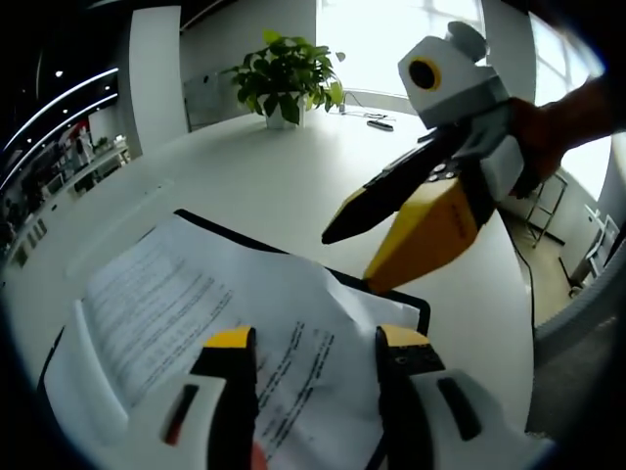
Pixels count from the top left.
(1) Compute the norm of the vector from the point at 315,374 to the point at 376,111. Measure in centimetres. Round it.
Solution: It comes to 148cm.
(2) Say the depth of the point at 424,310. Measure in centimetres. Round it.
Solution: It's about 13cm away.
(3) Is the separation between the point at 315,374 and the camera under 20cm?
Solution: yes
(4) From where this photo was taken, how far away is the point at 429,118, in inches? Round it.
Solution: Roughly 5in.
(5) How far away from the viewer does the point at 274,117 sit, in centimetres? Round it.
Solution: Around 56cm.
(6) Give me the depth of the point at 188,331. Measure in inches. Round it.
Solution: About 4in from the camera.
